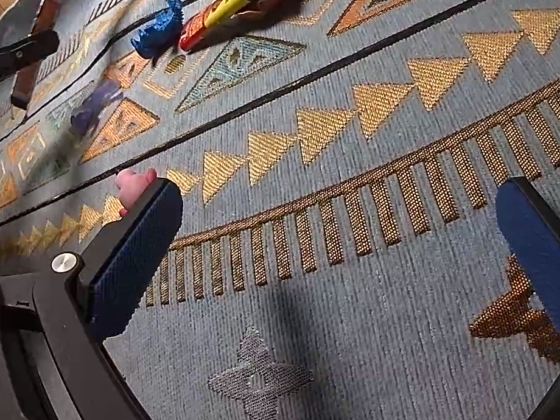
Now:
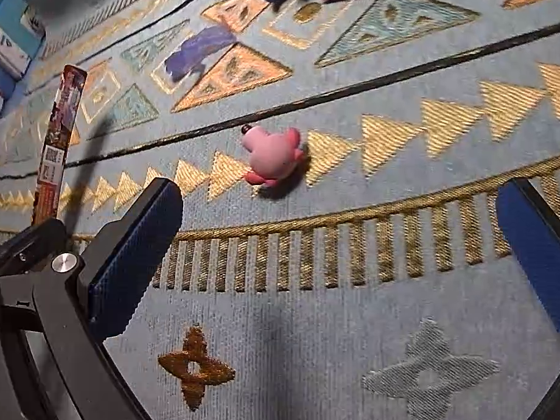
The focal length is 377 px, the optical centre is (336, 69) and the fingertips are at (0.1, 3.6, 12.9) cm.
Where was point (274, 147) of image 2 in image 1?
[136, 187]
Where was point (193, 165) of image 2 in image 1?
[92, 207]
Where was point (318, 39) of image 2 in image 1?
[179, 88]
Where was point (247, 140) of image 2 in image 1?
[118, 182]
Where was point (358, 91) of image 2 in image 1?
[203, 131]
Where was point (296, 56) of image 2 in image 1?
[163, 105]
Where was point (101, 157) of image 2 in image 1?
[32, 209]
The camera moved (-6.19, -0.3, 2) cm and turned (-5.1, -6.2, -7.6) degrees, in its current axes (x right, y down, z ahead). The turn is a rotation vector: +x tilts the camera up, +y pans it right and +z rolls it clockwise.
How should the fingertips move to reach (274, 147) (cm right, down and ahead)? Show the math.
Same point in image 1: (136, 187)
Lens distortion: too large to triangulate
Estimated depth ≈ 15.6 cm
Right of the camera = (x - centre x) · depth / focal length = (274 - 336) · 15.6 / 377 = -2.6 cm
Down from the camera = (y - centre y) · depth / focal length = (147 - 69) · 15.6 / 377 = 3.2 cm
Offset = (right, down, depth) - fingertips = (-2.6, 3.2, 15.6) - (0.1, 3.6, 12.9) = (-2.7, -0.4, 2.7) cm
Would the fingertips close on that exact spot? no
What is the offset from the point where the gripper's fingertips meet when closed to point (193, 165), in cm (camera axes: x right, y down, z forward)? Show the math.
Same point in image 1: (92, 207)
Lens distortion: too large to triangulate
Estimated depth ≈ 18.8 cm
Right of the camera ≈ -7.7 cm
Down from the camera ≈ 5.2 cm
Offset = (right, down, depth) - fingertips = (-7.7, 5.2, 18.8) - (0.1, 3.6, 12.9) = (-7.8, 1.6, 5.9) cm
Would the fingertips close on that exact spot? no
